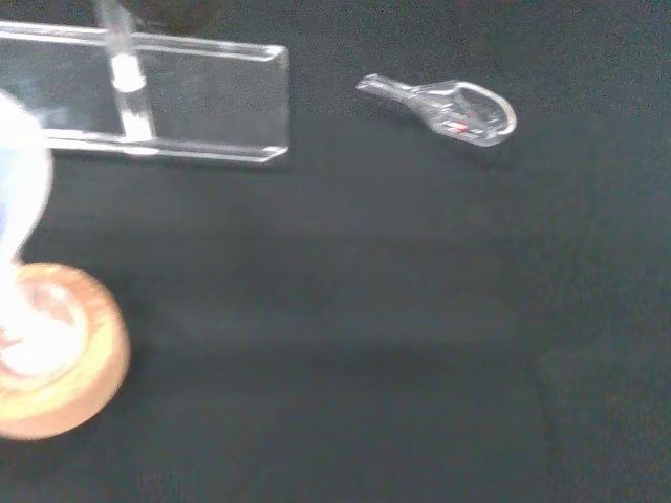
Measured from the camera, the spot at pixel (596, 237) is 42 cm away.
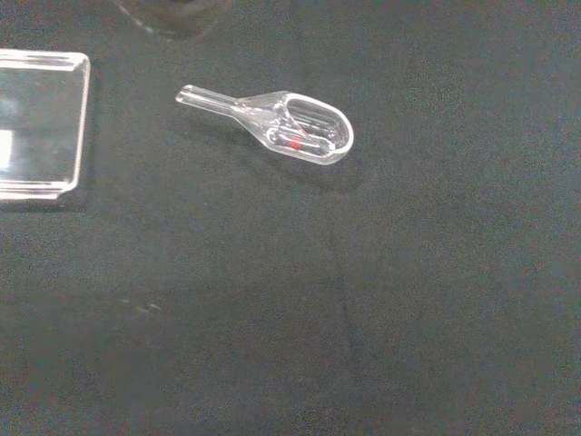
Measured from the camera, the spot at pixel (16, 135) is 31 cm away.
